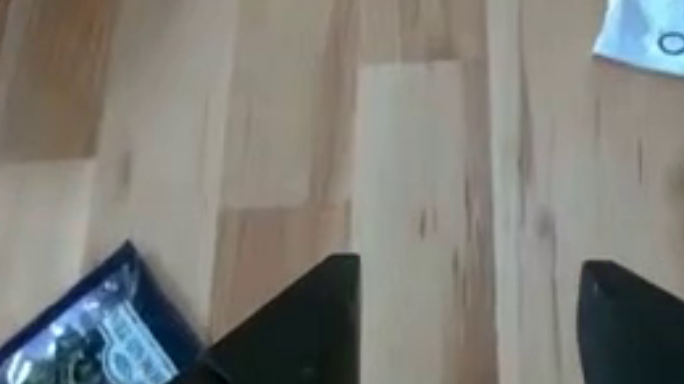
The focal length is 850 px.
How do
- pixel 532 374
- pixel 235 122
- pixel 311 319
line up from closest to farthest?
pixel 311 319 → pixel 532 374 → pixel 235 122

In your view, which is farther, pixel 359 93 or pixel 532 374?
pixel 359 93

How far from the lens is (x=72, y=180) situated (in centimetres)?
29.4

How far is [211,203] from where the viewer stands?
0.922ft

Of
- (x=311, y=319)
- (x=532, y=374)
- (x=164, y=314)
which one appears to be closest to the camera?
(x=311, y=319)

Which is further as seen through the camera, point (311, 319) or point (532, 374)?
point (532, 374)

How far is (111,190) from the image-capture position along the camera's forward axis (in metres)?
0.290

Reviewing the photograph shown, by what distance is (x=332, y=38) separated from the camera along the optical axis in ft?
0.963

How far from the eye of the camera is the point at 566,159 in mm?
263

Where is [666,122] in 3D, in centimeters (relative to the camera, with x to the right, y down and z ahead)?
(10.2, -2.2, 26.0)

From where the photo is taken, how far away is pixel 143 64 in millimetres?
304

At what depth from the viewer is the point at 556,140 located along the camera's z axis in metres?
0.265

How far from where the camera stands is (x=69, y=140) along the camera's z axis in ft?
0.983

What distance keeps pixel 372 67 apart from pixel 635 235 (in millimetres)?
102

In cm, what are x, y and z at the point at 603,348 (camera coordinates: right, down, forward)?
(2.9, 1.8, 9.4)

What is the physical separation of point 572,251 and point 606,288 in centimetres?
16.1

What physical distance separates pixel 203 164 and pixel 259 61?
0.041 meters

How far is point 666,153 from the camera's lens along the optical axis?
257 millimetres

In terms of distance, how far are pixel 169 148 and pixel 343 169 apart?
6.0cm

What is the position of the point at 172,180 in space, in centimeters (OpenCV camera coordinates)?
(-5.5, -0.4, 28.7)

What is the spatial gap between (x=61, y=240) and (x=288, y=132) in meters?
0.082

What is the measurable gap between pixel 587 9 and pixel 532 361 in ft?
0.389

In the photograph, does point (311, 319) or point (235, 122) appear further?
point (235, 122)
